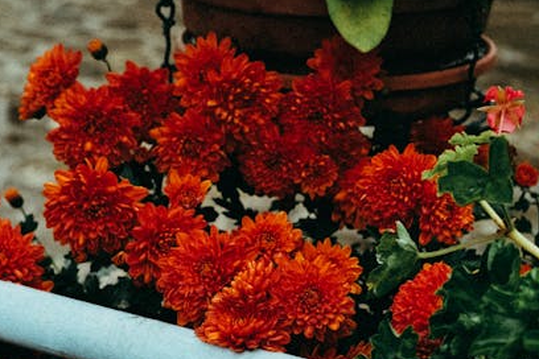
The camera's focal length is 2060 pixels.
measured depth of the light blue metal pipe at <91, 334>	1341 millimetres
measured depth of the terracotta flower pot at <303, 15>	1512 millimetres
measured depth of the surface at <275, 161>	1446 millimetres
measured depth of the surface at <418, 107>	1562 millimetres
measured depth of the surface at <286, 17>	1526 millimetres
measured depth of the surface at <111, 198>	1397 millimetres
